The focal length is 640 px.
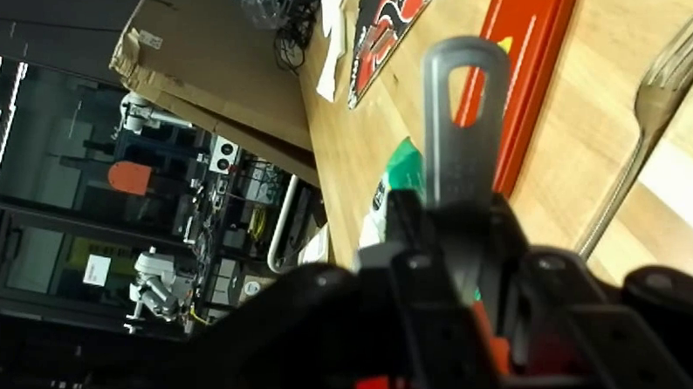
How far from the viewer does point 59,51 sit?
452.2cm

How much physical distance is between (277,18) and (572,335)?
1.456 m

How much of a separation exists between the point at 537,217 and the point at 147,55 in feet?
2.697

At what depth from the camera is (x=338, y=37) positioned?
1127mm

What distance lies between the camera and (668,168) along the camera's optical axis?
0.343m

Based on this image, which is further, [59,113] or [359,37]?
[59,113]

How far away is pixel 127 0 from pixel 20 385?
372.5 cm

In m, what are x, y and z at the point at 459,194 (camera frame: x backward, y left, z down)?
(-0.152, -0.027, 0.000)

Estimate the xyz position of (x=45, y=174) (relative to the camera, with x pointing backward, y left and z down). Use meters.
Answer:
(-4.740, 2.239, -0.154)

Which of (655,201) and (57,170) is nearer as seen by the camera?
(655,201)

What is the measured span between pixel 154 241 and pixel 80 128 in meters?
1.017

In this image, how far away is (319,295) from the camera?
0.115 metres

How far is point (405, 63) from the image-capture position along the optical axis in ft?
2.531

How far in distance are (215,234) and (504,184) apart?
4037 millimetres

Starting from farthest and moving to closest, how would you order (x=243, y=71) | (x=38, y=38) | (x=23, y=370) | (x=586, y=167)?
(x=38, y=38), (x=23, y=370), (x=243, y=71), (x=586, y=167)

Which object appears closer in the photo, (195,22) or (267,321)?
(267,321)

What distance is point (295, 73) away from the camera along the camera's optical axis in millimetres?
1454

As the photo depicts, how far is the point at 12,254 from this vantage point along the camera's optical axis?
4805 millimetres

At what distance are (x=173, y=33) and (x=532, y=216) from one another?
0.946 metres

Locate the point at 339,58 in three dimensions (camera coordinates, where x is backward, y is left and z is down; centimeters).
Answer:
(-109.2, 1.3, -23.5)

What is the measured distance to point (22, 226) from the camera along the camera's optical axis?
479.5 cm

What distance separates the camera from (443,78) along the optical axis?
0.144 meters

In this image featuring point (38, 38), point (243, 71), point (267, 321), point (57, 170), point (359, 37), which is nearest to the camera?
point (267, 321)
